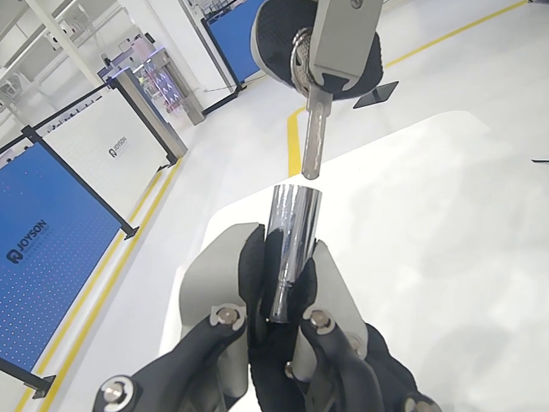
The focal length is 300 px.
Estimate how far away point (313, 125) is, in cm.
12.4
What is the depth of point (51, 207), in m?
2.22
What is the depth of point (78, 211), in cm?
243.5
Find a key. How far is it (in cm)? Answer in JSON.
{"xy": [315, 140], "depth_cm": 12.5}
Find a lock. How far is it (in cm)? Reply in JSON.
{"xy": [292, 245], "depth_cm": 10.8}
